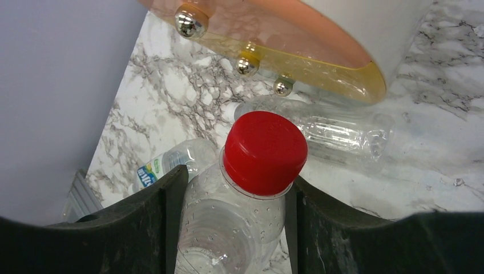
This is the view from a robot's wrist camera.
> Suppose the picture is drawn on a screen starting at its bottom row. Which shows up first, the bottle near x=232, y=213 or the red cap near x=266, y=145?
the bottle
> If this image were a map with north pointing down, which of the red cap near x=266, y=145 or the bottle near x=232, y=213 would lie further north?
the bottle
